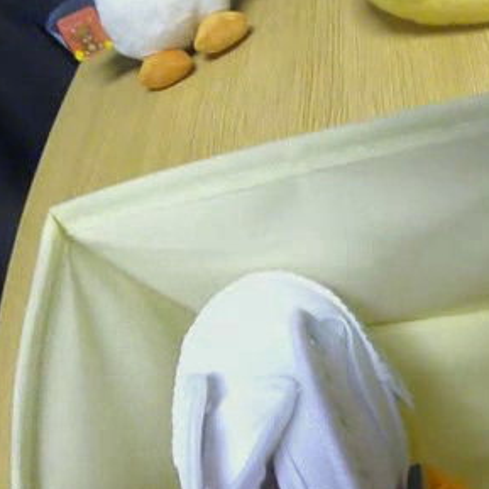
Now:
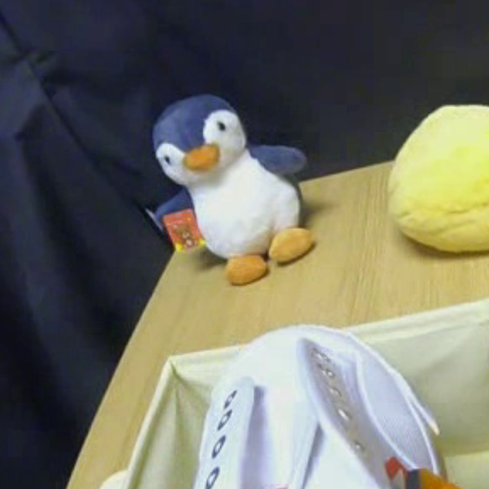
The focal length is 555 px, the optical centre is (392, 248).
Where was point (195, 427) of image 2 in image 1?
[105, 306]
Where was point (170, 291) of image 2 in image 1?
[76, 111]
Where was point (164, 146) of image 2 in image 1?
out of view
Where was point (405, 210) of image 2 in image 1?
out of view
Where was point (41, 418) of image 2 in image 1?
out of view
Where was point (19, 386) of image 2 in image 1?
out of view
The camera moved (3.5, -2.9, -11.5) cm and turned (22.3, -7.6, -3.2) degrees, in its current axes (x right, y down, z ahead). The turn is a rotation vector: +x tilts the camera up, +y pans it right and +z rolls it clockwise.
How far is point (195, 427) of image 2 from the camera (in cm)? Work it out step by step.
Same point in image 1: (105, 306)
Lens distortion: too large to triangulate
Estimated depth: about 27.9 cm
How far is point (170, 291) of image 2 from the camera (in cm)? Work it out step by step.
Same point in image 1: (76, 111)
Lens distortion: too large to triangulate
Estimated depth: about 62.0 cm
